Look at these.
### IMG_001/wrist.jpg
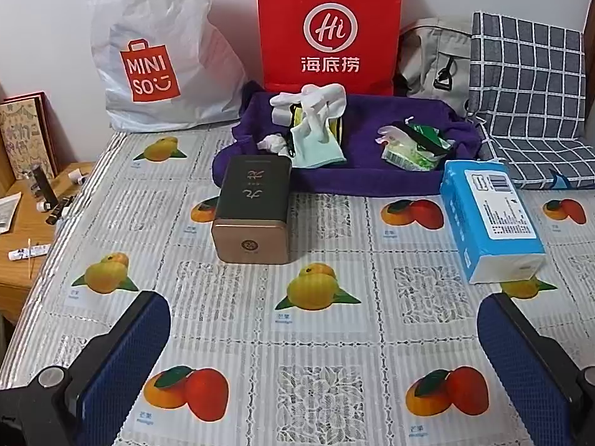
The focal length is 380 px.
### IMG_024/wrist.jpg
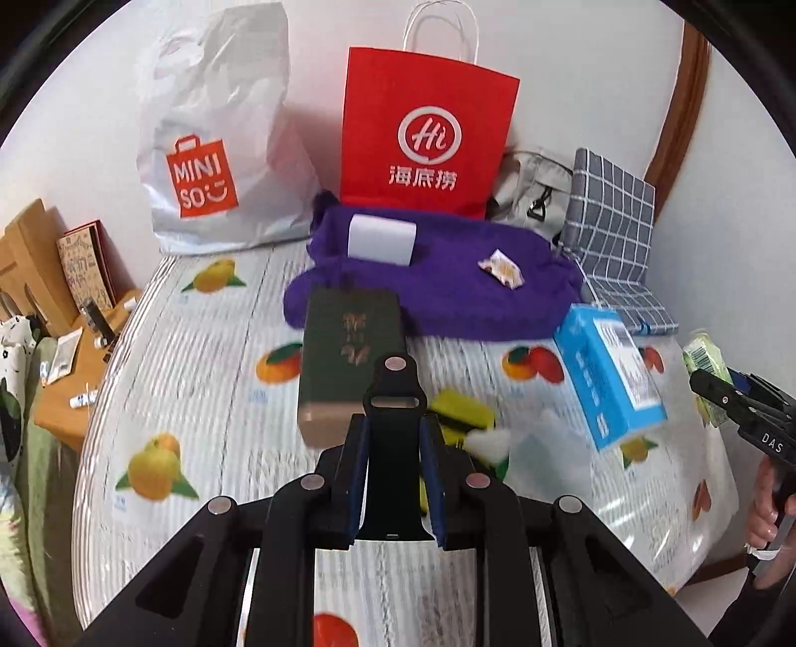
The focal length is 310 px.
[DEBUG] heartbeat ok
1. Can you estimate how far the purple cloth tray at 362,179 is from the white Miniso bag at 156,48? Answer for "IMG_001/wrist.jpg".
0.346 metres
